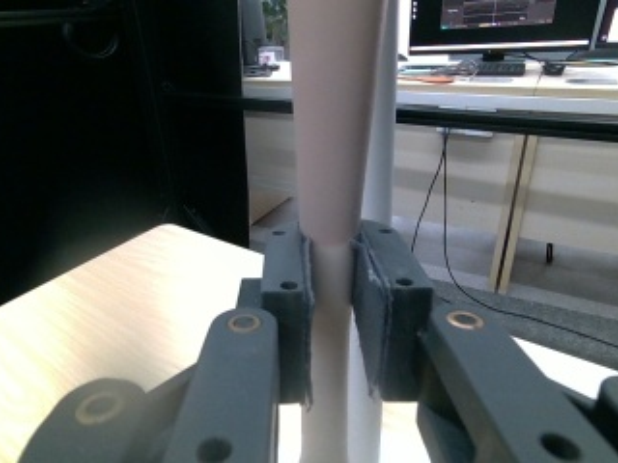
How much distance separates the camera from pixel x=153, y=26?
1456 millimetres.
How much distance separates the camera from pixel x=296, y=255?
88 millimetres.
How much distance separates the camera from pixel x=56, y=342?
502 millimetres.
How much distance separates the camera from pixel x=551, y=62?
1535 millimetres.
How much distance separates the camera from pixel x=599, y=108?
1086 millimetres.
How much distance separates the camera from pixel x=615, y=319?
1449 millimetres.
